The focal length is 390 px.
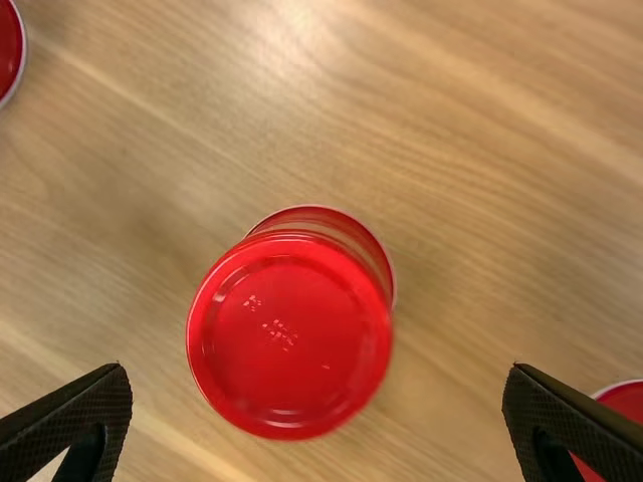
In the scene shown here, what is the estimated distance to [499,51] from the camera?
220 mm

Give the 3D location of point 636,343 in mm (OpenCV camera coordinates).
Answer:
(183, 58, 220)

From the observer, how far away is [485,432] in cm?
22.5

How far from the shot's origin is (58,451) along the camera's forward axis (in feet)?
0.233

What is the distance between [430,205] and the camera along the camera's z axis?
0.734 ft

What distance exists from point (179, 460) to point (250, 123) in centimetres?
20.7

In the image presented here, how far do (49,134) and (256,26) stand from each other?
14.1 cm

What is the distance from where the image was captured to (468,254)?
223 millimetres

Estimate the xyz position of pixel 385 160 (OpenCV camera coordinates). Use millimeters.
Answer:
(40, -48, 224)

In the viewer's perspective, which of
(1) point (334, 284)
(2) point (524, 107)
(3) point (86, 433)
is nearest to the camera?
(3) point (86, 433)

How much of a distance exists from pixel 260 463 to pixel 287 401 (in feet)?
0.479

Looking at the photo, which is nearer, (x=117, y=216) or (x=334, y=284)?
(x=334, y=284)

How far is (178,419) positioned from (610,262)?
26.8cm

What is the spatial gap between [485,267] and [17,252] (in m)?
0.281

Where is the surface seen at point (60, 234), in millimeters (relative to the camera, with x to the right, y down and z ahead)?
(-155, -5, 235)

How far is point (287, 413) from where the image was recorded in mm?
115

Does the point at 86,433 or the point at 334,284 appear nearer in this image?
the point at 86,433

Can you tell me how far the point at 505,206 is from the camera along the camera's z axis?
0.221 metres

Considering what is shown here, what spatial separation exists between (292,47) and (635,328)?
25.4 centimetres

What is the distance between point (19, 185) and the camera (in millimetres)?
235

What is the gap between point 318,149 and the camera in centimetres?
22.6

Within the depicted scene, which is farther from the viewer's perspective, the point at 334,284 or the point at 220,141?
the point at 220,141

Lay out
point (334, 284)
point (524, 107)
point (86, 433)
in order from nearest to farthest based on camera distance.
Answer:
point (86, 433) → point (334, 284) → point (524, 107)
